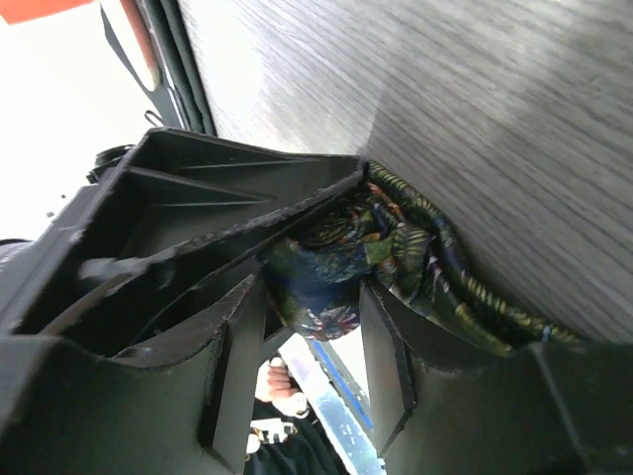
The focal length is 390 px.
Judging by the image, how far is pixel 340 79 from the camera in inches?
5.29

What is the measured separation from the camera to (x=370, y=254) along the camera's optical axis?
0.128m

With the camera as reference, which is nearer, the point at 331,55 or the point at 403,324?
the point at 403,324

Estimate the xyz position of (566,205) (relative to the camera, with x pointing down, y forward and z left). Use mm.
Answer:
(-7, 82, -53)

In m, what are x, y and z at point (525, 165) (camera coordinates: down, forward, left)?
(-0.016, 0.086, -0.046)

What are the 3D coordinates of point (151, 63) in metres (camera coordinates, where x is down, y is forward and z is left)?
(-0.185, 0.410, 0.177)

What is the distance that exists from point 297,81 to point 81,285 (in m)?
0.114

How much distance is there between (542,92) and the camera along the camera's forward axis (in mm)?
75

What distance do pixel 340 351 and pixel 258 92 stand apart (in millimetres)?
227

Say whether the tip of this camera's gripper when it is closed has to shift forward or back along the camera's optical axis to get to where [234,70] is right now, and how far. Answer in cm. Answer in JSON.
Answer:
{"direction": "forward", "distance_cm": 7.8}

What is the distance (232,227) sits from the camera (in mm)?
119

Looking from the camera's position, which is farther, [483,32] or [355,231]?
[355,231]

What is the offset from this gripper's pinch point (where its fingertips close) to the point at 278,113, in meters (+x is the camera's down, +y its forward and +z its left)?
(-0.082, 0.050, 0.018)

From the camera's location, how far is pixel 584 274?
8.6 cm

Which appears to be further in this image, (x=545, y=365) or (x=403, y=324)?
(x=403, y=324)

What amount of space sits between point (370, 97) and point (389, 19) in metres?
0.027

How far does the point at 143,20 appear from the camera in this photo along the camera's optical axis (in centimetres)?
35.6

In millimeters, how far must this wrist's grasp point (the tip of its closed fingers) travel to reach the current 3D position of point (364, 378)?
192

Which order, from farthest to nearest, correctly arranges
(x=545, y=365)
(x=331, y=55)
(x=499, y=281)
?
1. (x=331, y=55)
2. (x=499, y=281)
3. (x=545, y=365)

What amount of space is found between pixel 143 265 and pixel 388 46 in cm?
8.9

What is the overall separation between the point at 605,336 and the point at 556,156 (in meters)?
0.044

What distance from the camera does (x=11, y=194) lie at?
2.451 feet

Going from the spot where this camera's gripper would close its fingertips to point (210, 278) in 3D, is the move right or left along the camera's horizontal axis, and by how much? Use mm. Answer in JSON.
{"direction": "left", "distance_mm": 31}

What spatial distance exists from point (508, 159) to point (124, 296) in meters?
0.100

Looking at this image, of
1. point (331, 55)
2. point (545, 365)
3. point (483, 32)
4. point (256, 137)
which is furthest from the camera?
point (256, 137)

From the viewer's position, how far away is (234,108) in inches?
10.41

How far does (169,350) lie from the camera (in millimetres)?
73
